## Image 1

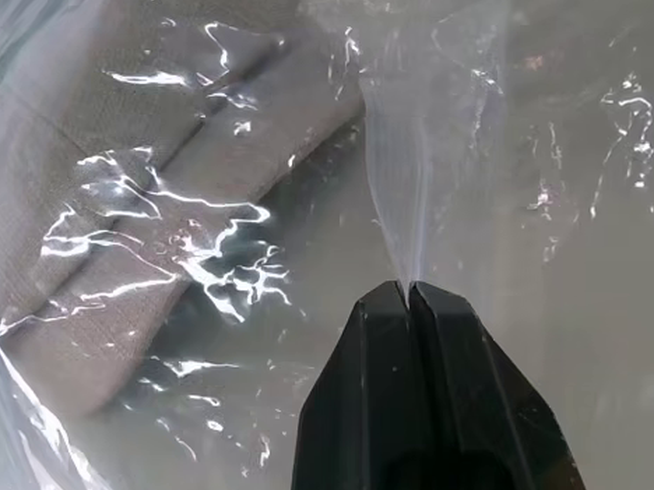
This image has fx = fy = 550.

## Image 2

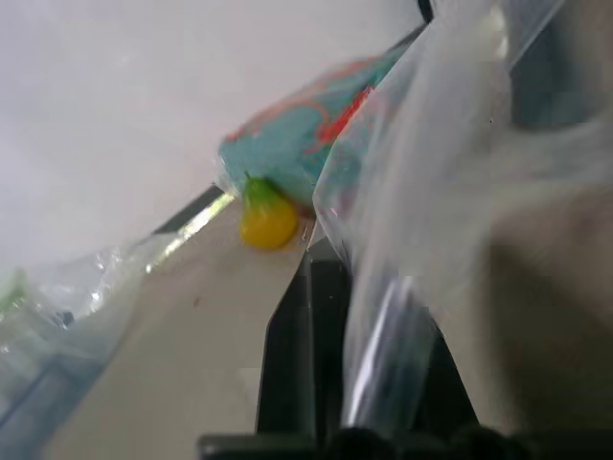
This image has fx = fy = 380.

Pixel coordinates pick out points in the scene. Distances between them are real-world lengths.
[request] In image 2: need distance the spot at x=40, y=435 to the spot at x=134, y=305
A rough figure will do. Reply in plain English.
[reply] approx 0.12 metres
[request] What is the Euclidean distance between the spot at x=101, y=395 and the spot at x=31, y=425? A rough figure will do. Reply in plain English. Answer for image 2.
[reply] My estimate is 0.05 metres.
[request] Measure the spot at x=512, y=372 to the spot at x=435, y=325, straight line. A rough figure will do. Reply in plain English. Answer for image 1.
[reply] Around 0.01 metres.
